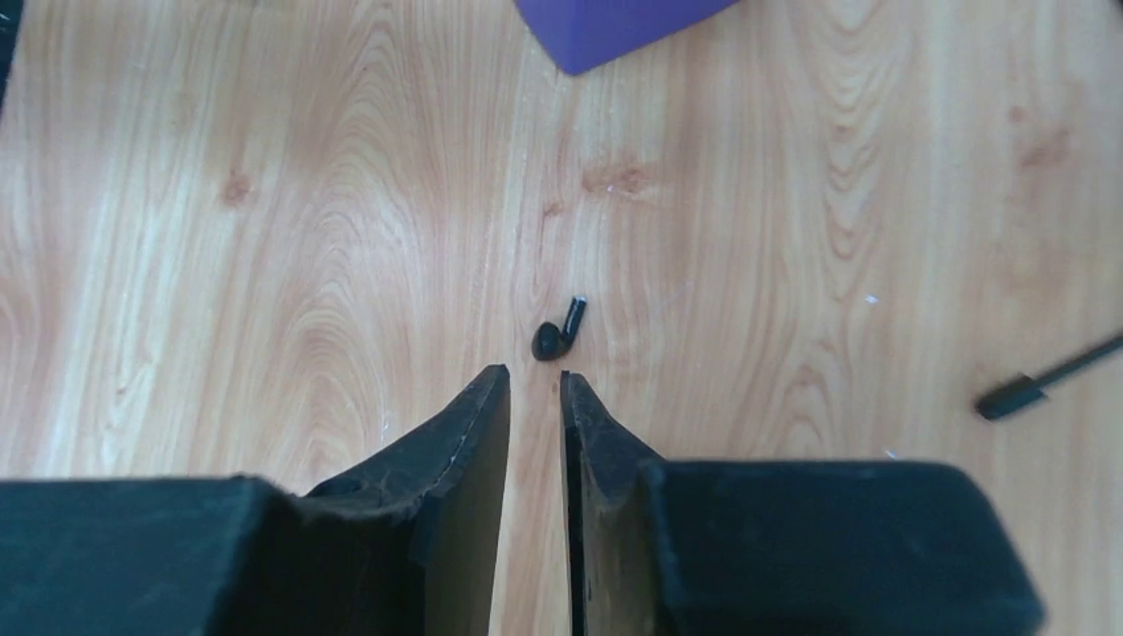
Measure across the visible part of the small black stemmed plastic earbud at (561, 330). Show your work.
Real size ≈ 2.9 cm
Edge pixels: (535, 358), (584, 308)
Size in the image = √((584 − 535)² + (358 − 308)²) = 70 px
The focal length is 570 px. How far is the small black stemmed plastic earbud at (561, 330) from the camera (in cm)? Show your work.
Depth = focal length × real size / size in the image = 570 × 2.9 / 70 = 23.6 cm
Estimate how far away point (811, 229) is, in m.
0.241
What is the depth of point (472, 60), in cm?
25.4
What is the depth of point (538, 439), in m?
0.238
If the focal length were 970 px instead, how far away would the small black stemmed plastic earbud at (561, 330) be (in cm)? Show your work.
Depth = focal length × real size / size in the image = 970 × 2.9 / 70 = 40.2 cm
